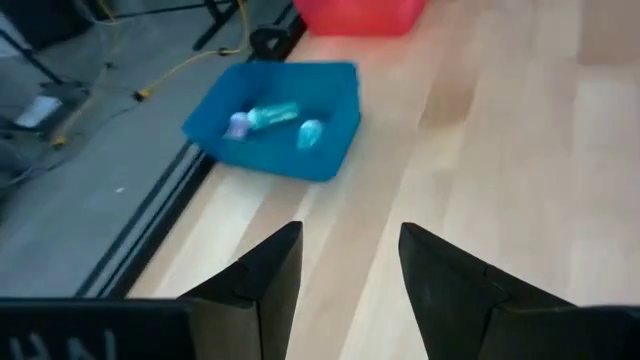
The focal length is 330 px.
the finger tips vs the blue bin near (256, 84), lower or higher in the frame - Lower
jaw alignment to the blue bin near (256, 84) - Left by 10 cm, up by 3 cm
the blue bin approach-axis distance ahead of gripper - 36 cm
